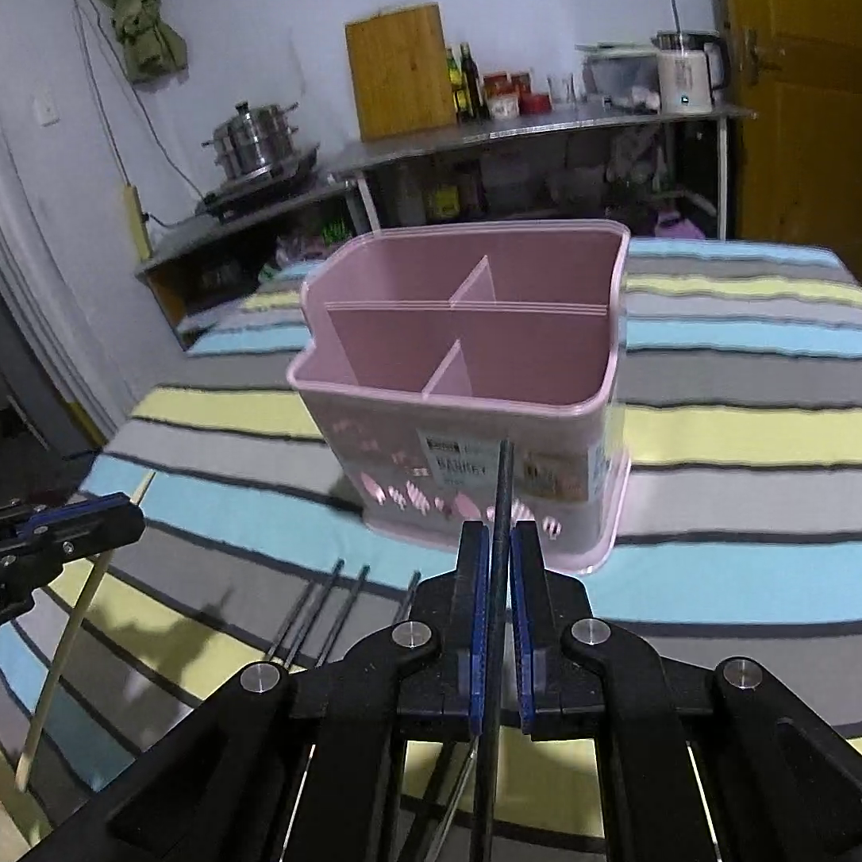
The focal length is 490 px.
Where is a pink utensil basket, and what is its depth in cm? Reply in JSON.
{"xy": [450, 338], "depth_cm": 21.9}
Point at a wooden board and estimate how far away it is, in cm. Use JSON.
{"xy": [398, 59], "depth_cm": 122.1}
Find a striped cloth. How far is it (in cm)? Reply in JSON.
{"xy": [807, 521], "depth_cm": 21.8}
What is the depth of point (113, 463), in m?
0.373
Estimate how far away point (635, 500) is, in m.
0.260
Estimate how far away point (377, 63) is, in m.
1.231
